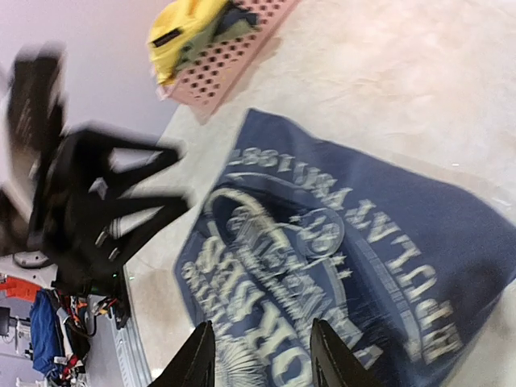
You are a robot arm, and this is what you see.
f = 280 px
For alignment with the yellow garment at [189, 16], would you move the gripper left or right?
=> Left
Which way should you move, and how far in each direction, so you point directly at the pink basket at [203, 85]?
=> Left: 3.1 inches, up: 2.9 inches
Determine how far the end effector tips are from the navy cloth at [312, 229].
=> 4.3 inches
What's the approach-axis offset to the yellow garment at [189, 16] from the fingertips?
=> 11.5 inches
Is the pink basket still farther away than 5.4 inches along the line the tool tip is pointing?
=> Yes
